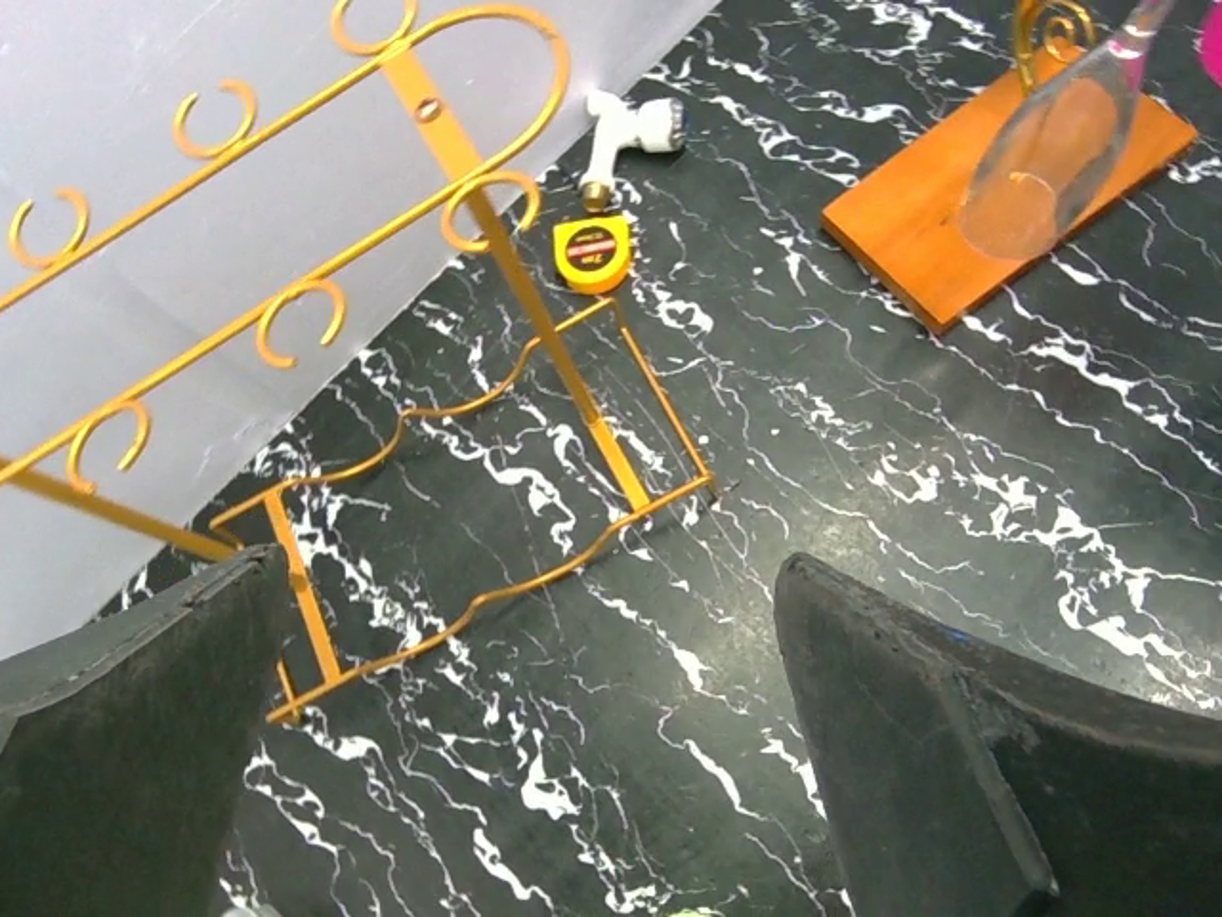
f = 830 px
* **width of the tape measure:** 58 mm
